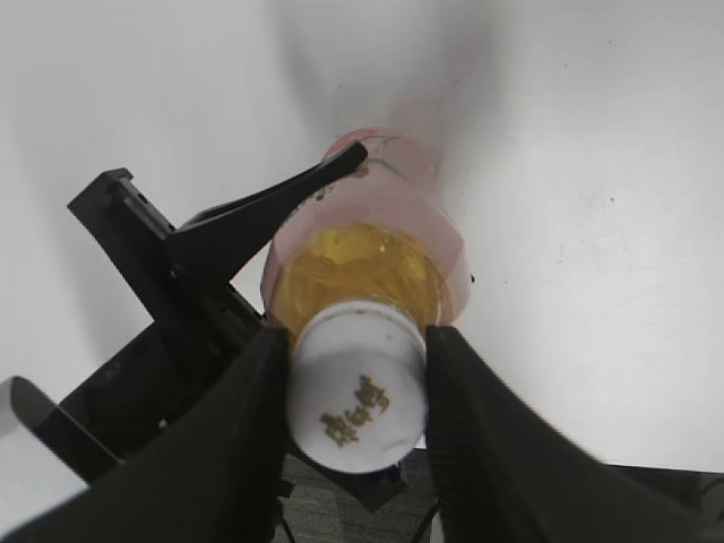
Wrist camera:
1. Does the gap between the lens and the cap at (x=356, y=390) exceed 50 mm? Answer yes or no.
Yes
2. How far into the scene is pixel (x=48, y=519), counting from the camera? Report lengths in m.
I'd say 0.060 m.
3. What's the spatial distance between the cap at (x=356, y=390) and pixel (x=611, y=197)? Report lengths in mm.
Estimated: 231 mm.
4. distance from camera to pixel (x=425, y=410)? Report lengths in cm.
Around 11.2 cm.
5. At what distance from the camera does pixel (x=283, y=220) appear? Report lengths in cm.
Estimated at 19.3 cm.
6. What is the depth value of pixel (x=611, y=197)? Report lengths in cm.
29.3 cm, roughly.
